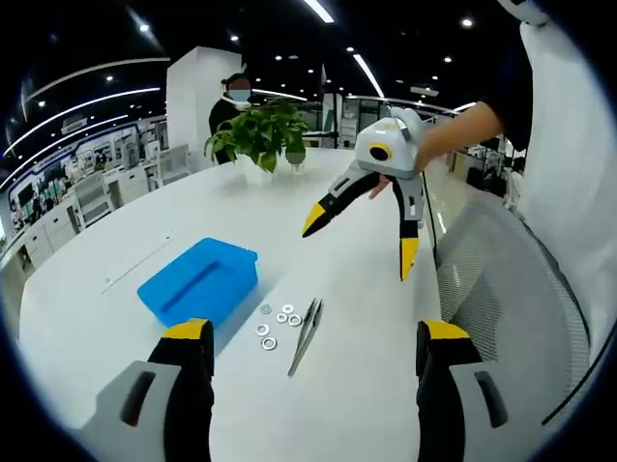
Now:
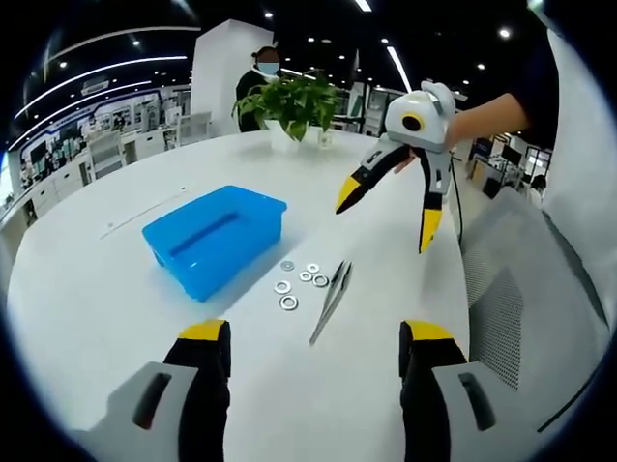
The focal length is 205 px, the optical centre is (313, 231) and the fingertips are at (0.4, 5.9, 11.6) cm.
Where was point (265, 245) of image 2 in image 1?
[243, 291]
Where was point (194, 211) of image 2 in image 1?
[180, 266]
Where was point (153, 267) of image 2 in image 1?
[148, 323]
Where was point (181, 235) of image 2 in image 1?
[170, 291]
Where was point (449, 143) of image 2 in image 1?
[419, 166]
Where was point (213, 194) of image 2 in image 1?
[193, 248]
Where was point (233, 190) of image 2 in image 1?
[210, 243]
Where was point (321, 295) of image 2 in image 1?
[296, 333]
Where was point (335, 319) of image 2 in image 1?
[309, 354]
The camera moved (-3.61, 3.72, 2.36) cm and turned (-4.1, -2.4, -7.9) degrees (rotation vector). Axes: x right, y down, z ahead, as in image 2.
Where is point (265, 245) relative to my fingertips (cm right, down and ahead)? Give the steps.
Match in image 1: (243, 291)
Lens distortion: too large to triangulate
Depth ≈ 26.3 cm
Right of the camera = (x - centre x) × depth / focal length = (265 - 313) × 26.3 / 205 = -6.2 cm
Down from the camera = (y - centre y) × depth / focal length = (245 - 231) × 26.3 / 205 = 1.8 cm
From the fingertips = (right, down, depth) - fingertips = (-6.2, 1.8, 26.3) - (0.4, 5.9, 11.6) = (-6.6, -4.1, 14.7) cm
Would closing now pinch that exact spot? no
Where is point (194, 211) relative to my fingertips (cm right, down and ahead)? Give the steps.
Match in image 1: (180, 266)
Lens distortion: too large to triangulate
Depth ≈ 25.9 cm
Right of the camera ≈ -17.2 cm
Down from the camera ≈ -2.9 cm
From the fingertips = (right, down, depth) - fingertips = (-17.2, -2.9, 25.9) - (0.4, 5.9, 11.6) = (-17.6, -8.8, 14.3) cm
Would closing now pinch that exact spot? no
